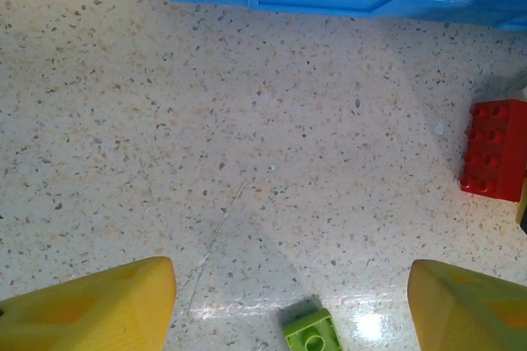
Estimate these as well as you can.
Operator: For a person standing where the camera is and facing the same way, which hand, left or right, is nearer to the red lego located at (x=503, y=123)? Return JSON.
Robot: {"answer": "right"}
Operator: If you covered the half of the photo that doesn't show the red lego located at (x=503, y=123), which half would stay visible, right or left? Return JSON.
Robot: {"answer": "right"}
Operator: Reading the image from its top edge downward, does the red lego located at (x=503, y=123) come after the green lego located at (x=313, y=338)? Return JSON.
Robot: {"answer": "no"}
